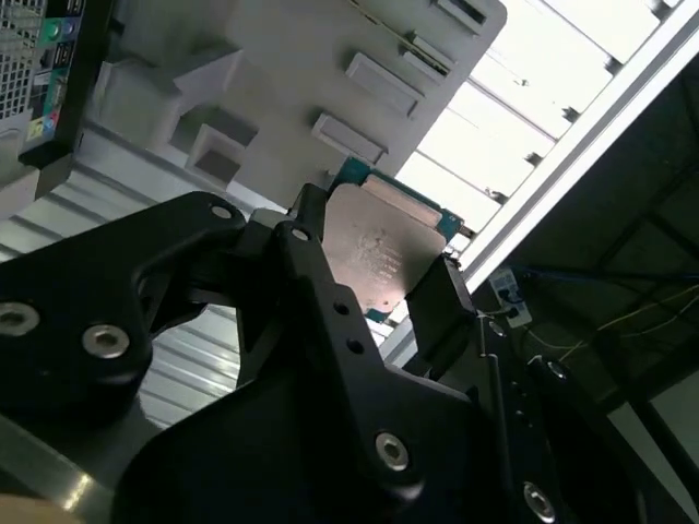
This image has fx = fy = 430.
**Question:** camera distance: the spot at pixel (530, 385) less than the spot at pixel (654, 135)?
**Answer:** Yes.

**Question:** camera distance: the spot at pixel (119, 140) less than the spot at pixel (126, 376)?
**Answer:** No.

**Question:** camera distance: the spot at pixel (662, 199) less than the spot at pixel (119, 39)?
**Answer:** No.

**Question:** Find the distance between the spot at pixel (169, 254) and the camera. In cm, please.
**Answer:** As far as I can tell, the spot at pixel (169, 254) is 8.4 cm from the camera.

